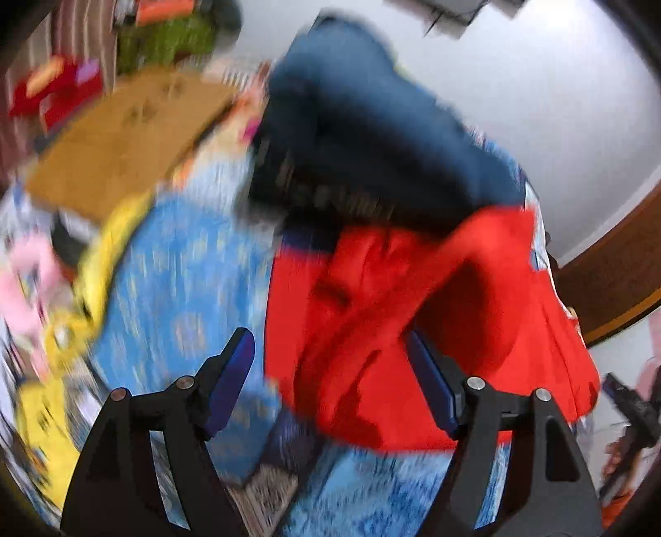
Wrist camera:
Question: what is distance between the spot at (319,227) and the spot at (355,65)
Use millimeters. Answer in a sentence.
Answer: The distance of the spot at (319,227) from the spot at (355,65) is about 158 millimeters.

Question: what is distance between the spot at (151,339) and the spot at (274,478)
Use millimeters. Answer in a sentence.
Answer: The distance of the spot at (151,339) from the spot at (274,478) is about 147 millimeters.

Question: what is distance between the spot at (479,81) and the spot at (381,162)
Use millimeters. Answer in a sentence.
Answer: The distance of the spot at (479,81) from the spot at (381,162) is about 1350 millimeters.

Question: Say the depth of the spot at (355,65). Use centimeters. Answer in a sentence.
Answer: The distance from the camera to the spot at (355,65) is 11 centimeters.

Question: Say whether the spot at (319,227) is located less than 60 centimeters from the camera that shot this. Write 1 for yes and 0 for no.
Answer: 1

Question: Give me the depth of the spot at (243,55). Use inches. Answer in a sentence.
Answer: From the viewpoint of this photo, the spot at (243,55) is 37 inches away.

